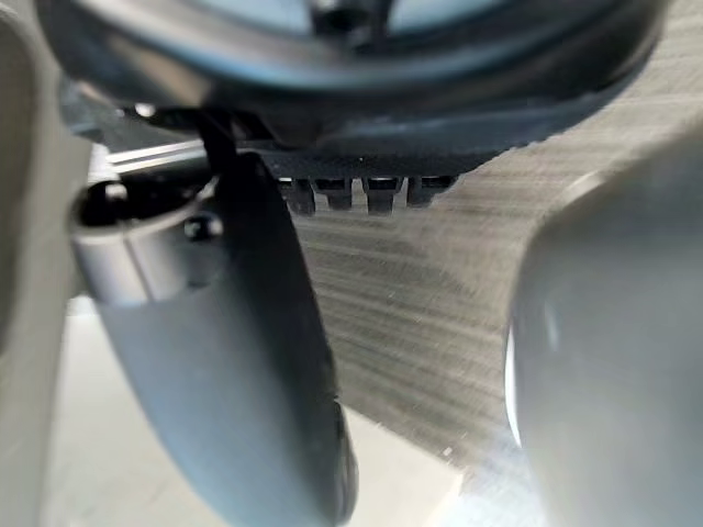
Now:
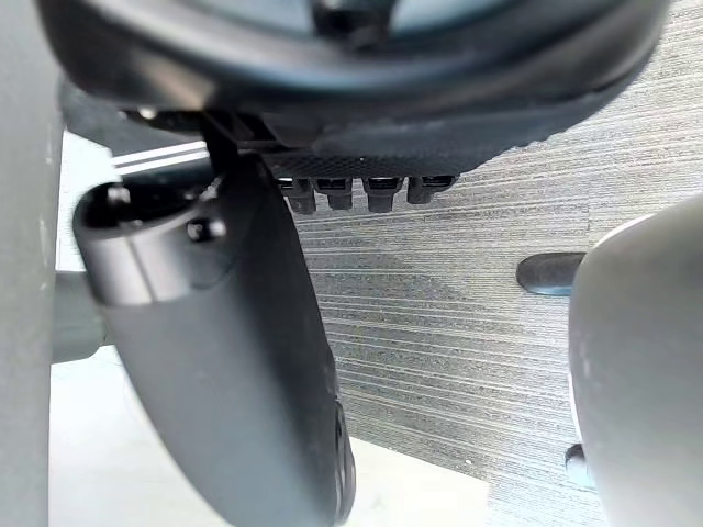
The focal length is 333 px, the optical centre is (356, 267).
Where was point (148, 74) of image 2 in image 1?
on the gripper
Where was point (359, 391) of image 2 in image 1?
[358, 368]
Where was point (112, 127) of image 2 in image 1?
on the gripper
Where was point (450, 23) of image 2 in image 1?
on the gripper
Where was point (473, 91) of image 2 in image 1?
on the gripper
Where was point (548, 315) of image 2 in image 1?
hidden
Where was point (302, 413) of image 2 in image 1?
on the gripper
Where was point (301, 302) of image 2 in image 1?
on the gripper
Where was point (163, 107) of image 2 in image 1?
on the gripper
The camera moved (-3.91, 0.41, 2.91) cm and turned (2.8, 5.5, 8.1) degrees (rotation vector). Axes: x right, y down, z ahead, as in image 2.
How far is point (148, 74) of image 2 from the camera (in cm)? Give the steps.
Same point in image 1: it moves with the camera, so can't triangulate
Estimated depth ≈ 4.3 cm
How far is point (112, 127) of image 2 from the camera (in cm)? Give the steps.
Same point in image 1: it moves with the camera, so can't triangulate
Estimated depth ≈ 4.9 cm
